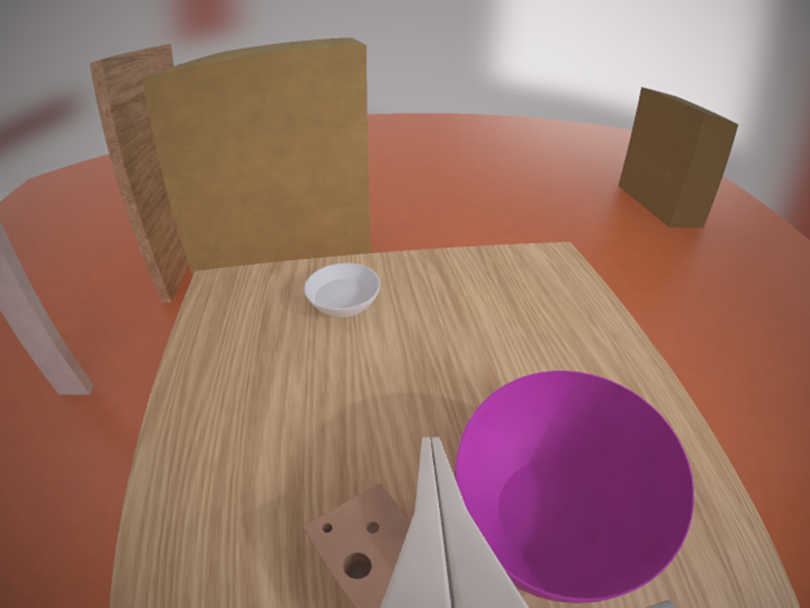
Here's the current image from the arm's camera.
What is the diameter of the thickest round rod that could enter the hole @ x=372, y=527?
approximately 0.8 cm
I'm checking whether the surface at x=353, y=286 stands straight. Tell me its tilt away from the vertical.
approximately 90°
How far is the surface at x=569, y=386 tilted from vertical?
approximately 10°
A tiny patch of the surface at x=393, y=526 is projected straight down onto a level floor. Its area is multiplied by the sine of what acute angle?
approximately 90°
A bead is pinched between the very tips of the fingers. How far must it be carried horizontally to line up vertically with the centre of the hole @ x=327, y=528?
approximately 5.6 cm
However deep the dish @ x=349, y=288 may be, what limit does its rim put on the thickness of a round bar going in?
approximately 8.1 cm
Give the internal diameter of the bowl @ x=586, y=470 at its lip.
approximately 16.3 cm
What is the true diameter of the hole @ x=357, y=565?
approximately 1.8 cm
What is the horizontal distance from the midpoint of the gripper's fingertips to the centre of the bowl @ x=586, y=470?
approximately 10.8 cm
